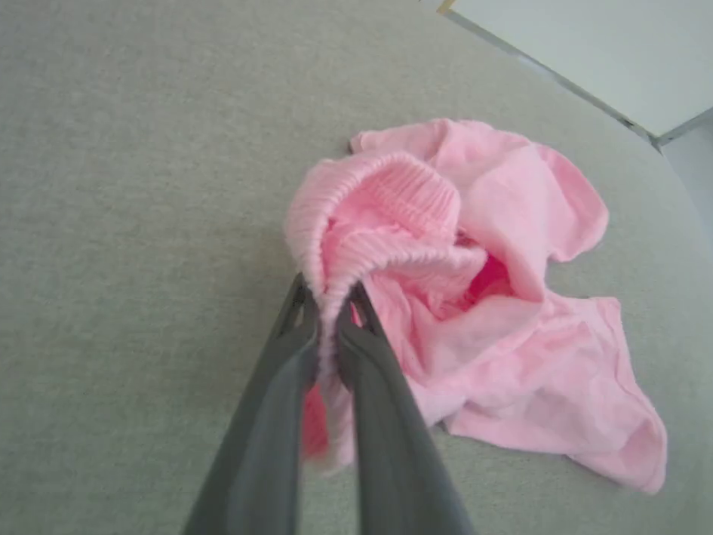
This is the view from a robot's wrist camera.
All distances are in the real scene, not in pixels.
Say how far the point at [75, 170] is from the point at [702, 507].
Best guess: 0.516 m.
At which pixel can you see the garment, and how far away, in metres?
[511, 360], 0.226 m
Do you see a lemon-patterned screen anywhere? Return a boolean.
false
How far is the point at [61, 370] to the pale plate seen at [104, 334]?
I don't see any pale plate in this image.
